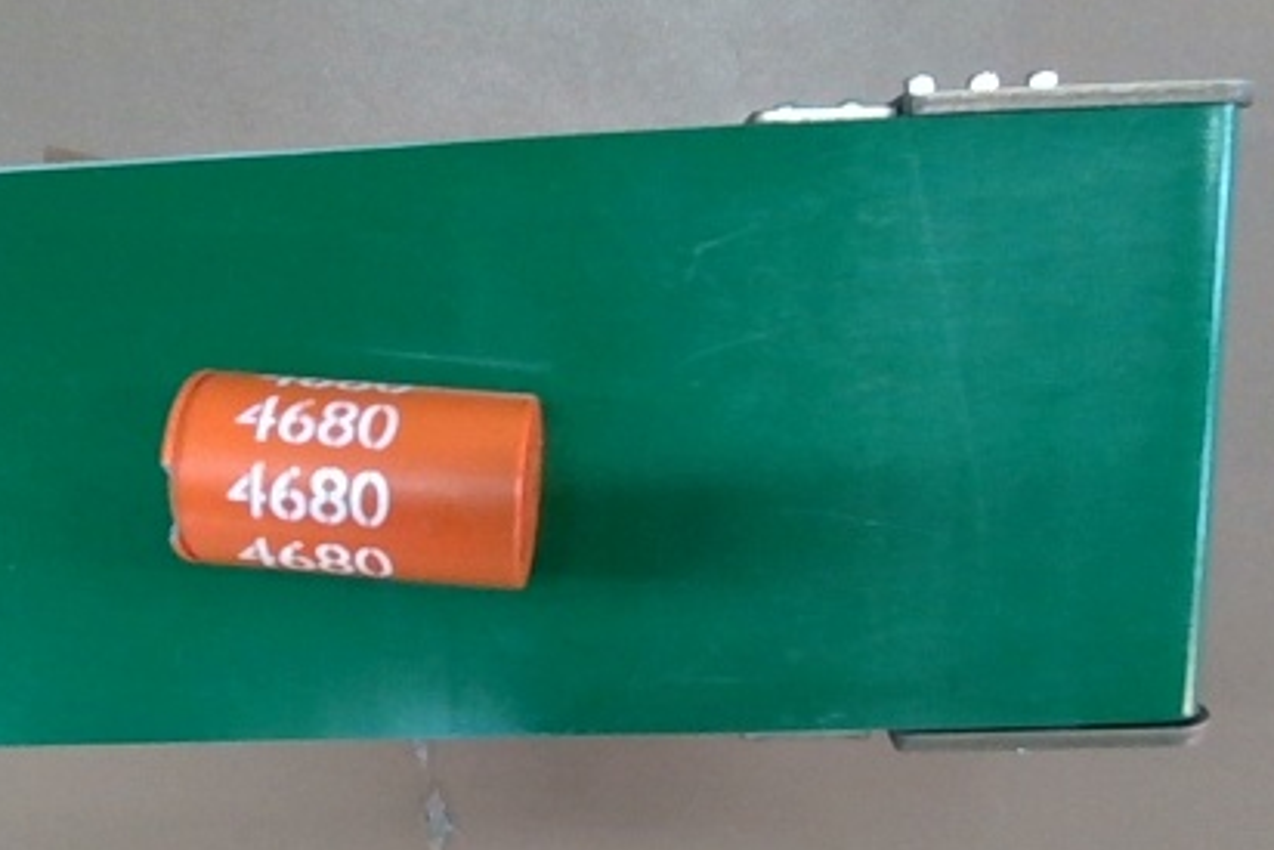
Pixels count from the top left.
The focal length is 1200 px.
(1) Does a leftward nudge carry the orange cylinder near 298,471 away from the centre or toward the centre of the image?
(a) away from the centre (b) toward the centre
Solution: (a)
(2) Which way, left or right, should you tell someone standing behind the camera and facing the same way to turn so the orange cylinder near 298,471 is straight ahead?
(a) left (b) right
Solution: (a)
